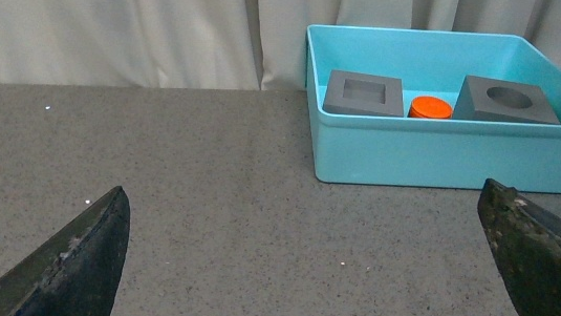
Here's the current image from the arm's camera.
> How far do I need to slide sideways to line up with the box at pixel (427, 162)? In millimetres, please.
175 mm to the right to line up with the box at pixel (427, 162).
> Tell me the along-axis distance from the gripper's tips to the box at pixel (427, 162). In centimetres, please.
Looks like 29.5 cm.
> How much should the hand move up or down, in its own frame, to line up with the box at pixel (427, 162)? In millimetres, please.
For the arm to point straight at the box at pixel (427, 162), its up/down shift in the gripper frame is 203 mm down.
